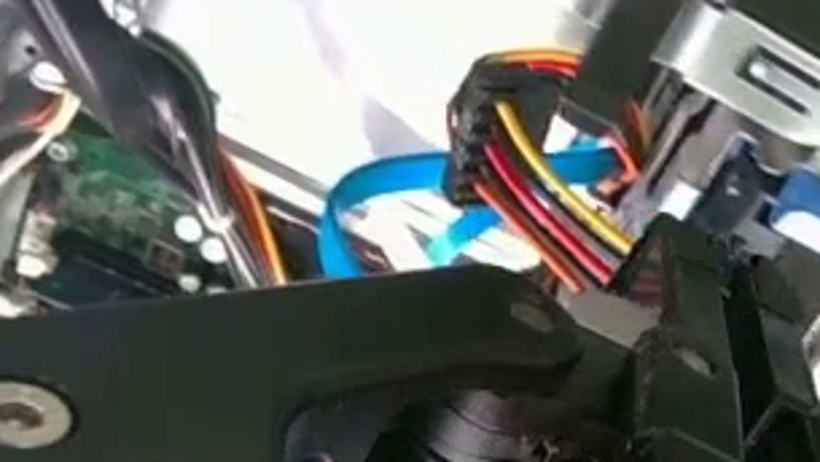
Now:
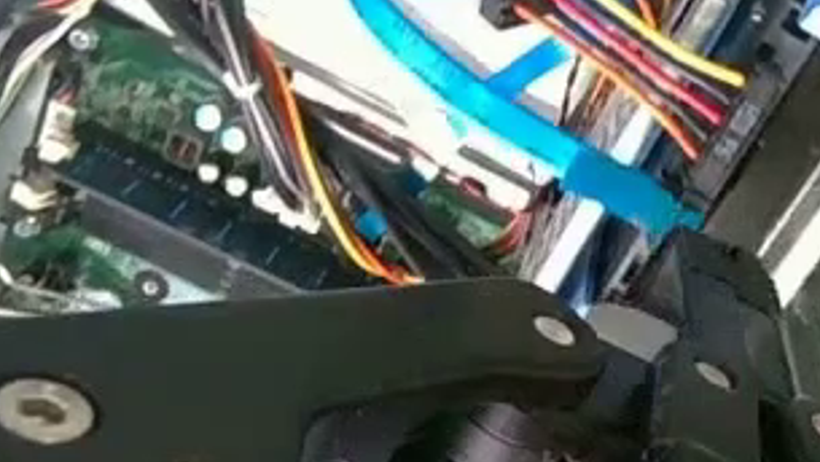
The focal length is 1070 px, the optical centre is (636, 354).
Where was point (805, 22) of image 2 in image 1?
[775, 220]
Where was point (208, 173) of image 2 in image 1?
[189, 282]
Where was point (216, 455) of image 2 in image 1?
on the gripper
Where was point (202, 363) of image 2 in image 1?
on the gripper
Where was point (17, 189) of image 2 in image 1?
out of view
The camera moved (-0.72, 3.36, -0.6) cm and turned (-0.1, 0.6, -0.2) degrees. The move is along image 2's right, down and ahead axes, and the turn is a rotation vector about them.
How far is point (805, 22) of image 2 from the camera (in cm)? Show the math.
Same point in image 1: (775, 220)
Lens distortion: small
Without the rotation = (775, 220) rotated by (0.1, -0.6, 0.2) degrees = (764, 219)
Parallax in y = 219 - 22 = 197 px
Pixels from centre = 219 - 354 = -135 px
Depth = (focal length * move down - pixels from centre * move ahead) / parallax = (1070 * 3.36 - (-135) * (-0.6)) / 197 = (3595.2 - 81) / 197 = 3514.2 / 197 = 17.8 cm
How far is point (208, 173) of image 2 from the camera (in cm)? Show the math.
Same point in image 1: (189, 282)
Lens distortion: small
Without the rotation = (189, 282) rotated by (0.1, -0.6, 0.2) degrees = (176, 278)
Parallax in y = 278 - 173 = 105 px
Pixels from centre = 278 - 354 = -76 px
Depth = (focal length * move down - pixels from centre * move ahead) / parallax = (1070 * 3.36 - (-76) * (-0.6)) / 105 = (3595.2 - 45.6) / 105 = 3549.6 / 105 = 33.8 cm
